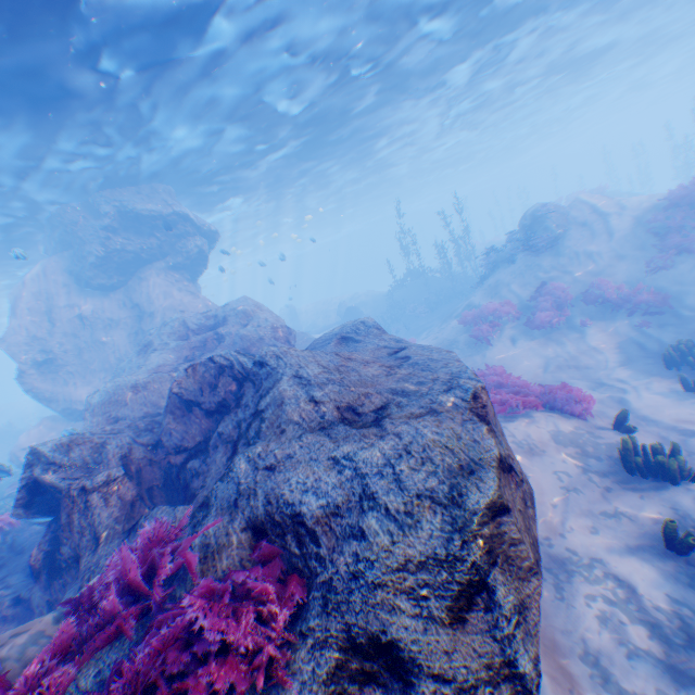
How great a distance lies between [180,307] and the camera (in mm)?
17703

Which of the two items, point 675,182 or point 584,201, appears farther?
point 675,182

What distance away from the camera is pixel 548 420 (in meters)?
7.81

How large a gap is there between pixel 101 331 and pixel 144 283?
3165mm

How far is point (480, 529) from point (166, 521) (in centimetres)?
321

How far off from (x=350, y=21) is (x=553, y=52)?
645 inches

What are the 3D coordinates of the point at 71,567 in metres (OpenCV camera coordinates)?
(-4.07, 3.24, 5.12)

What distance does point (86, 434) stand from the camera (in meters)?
6.33

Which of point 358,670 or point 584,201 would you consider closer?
point 358,670

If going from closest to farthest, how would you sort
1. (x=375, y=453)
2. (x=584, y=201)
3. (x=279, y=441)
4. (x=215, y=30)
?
(x=375, y=453), (x=279, y=441), (x=215, y=30), (x=584, y=201)

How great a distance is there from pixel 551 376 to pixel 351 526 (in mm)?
11113

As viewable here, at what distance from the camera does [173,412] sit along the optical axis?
6.98 m

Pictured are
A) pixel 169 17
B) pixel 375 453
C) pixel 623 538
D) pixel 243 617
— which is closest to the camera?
pixel 243 617

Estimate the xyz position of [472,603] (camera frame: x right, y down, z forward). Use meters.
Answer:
(0.98, 1.99, 2.71)

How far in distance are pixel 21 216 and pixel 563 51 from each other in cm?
3154

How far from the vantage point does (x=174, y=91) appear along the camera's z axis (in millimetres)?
12195

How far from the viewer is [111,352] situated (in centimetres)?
1741

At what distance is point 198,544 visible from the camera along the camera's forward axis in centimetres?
348

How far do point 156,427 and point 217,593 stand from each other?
5104 millimetres

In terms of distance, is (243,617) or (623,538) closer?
(243,617)

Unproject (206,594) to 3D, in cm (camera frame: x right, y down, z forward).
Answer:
(-118, 207, 291)

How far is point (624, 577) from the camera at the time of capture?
183 inches

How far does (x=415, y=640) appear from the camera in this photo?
258 centimetres
